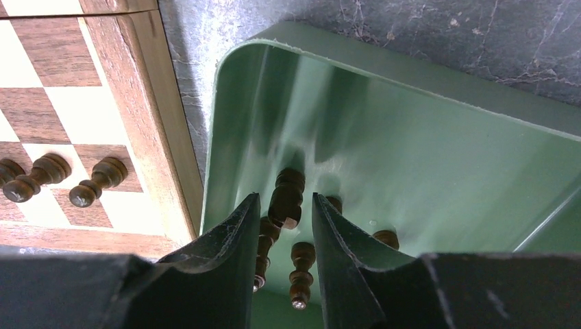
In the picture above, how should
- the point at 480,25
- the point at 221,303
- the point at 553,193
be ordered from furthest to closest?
the point at 553,193
the point at 480,25
the point at 221,303

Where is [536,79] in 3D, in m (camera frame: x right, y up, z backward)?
(0.110, 0.038, -0.130)

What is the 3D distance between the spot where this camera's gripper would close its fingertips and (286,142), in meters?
0.032

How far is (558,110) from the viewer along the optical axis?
0.113 meters

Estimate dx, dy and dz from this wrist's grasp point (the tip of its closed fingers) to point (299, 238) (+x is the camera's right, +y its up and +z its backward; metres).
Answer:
(0.009, -0.032, -0.050)

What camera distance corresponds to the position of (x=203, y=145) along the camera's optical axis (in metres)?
0.171

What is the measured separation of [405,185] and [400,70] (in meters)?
0.088

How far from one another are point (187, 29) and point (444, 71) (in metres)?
0.116

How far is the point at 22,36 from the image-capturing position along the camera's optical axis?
124 mm

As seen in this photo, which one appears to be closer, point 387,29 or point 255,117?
point 387,29

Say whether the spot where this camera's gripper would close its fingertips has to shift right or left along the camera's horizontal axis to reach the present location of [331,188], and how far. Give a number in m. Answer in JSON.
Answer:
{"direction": "right", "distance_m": 0.027}

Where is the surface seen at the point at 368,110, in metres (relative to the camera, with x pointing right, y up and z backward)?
(0.039, 0.027, -0.146)

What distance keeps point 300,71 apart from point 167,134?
2.82 inches

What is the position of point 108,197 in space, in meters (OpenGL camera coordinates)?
(-0.104, -0.019, -0.169)

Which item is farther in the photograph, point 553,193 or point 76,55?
point 553,193

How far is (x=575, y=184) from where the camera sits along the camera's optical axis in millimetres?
152

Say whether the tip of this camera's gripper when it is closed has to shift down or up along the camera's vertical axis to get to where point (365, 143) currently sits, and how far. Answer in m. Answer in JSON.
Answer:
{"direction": "up", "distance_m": 0.029}

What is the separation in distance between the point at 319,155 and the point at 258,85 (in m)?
0.051

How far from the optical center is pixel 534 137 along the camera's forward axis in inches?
5.59

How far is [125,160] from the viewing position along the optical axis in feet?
0.500

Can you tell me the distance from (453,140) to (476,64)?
3.7 centimetres

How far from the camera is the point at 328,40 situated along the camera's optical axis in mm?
108

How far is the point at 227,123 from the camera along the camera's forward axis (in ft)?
0.370

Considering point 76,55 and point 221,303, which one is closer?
point 221,303

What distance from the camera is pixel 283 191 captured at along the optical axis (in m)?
0.153

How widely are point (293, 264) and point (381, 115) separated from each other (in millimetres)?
110

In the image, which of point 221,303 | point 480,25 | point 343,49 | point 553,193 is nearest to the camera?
point 221,303
